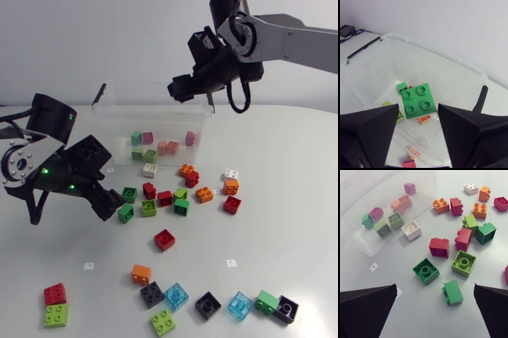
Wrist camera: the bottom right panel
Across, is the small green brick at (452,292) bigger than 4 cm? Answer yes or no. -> no
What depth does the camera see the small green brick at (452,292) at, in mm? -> 164 mm.
